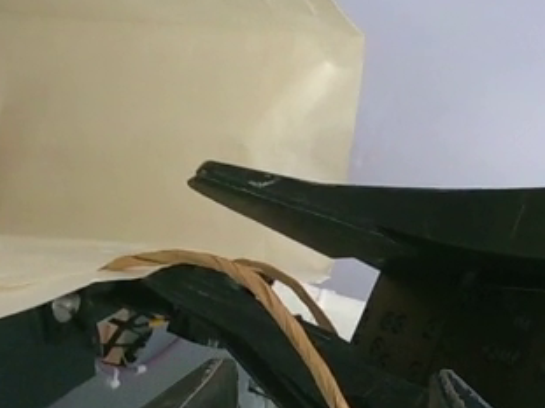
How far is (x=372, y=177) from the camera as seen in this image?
0.824 m

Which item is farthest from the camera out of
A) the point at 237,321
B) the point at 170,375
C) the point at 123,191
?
the point at 170,375

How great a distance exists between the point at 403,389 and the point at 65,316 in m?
0.452

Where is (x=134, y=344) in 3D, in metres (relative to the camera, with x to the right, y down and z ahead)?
(-0.131, 0.134, 0.662)

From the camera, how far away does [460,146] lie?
30.03 inches

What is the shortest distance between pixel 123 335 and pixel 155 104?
349mm

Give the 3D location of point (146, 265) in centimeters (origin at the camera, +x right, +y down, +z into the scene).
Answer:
(-3.7, 1.9, 21.1)

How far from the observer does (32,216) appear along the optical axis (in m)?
0.404

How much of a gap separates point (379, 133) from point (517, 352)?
0.644 meters

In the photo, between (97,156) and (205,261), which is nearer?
(205,261)

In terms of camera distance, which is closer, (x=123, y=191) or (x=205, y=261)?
(x=205, y=261)

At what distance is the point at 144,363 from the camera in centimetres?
69.8

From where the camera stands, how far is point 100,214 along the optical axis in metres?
0.378

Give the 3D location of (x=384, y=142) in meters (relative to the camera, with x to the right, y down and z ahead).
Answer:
(0.131, -0.070, 0.807)

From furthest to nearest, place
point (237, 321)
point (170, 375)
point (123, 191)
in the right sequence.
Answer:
point (170, 375) → point (123, 191) → point (237, 321)

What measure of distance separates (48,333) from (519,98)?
0.513 metres

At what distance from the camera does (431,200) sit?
0.644ft

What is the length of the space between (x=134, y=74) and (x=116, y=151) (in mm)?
40

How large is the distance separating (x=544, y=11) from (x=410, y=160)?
8.24 inches

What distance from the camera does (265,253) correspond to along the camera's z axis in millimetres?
304

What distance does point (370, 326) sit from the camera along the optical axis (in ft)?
0.770

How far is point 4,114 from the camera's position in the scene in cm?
41.6
